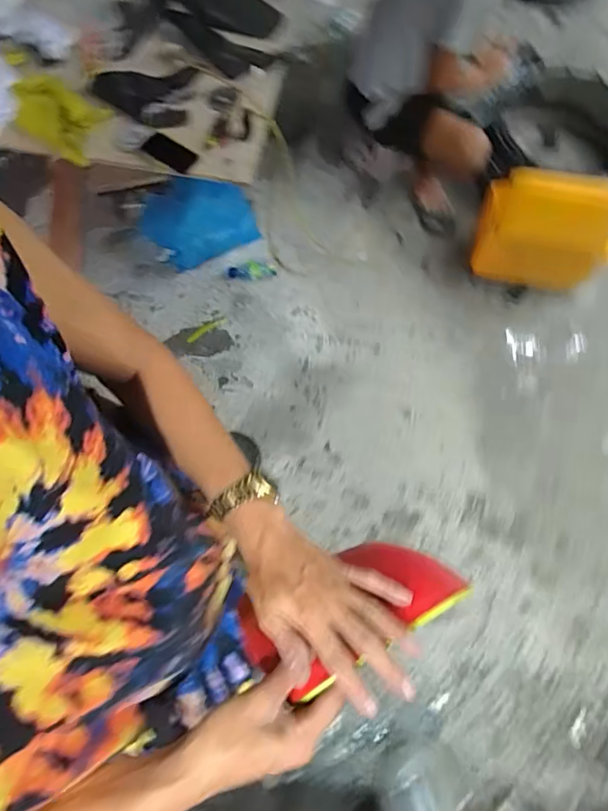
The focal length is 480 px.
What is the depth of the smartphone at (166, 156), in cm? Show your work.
Opposite edges: (146, 139), (192, 166)
Actual size parallel to the image plane ≈ 15.4 cm
Size in the image = √((192 - 146)² + (166 - 139)²) = 53 px
Depth = focal length · actual size / size in the image = 480 · 15.4 / 53 = 139.5 cm
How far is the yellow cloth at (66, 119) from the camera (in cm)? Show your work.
Opposite edges: (12, 88), (89, 138)
Actual size parallel to the image plane ≈ 26.5 cm
Size in the image = √((89 - 12)² + (138 - 88)²) = 92 px
Depth = focal length · actual size / size in the image = 480 · 26.5 / 92 = 138.3 cm
